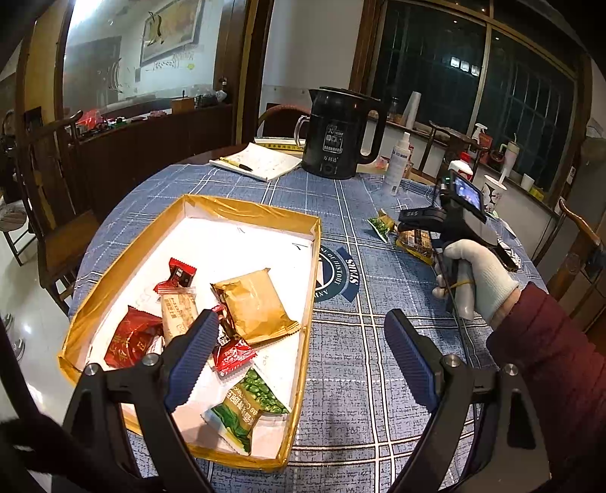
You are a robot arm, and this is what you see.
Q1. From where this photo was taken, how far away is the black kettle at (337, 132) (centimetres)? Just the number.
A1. 50.5

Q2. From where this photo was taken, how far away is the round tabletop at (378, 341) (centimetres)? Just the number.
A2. 23.5

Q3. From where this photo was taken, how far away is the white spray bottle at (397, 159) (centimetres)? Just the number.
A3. 50.4

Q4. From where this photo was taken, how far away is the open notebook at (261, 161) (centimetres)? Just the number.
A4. 58.7

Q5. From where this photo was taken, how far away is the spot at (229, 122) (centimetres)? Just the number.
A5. 147.6

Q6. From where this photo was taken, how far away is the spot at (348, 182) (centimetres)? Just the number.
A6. 57.7

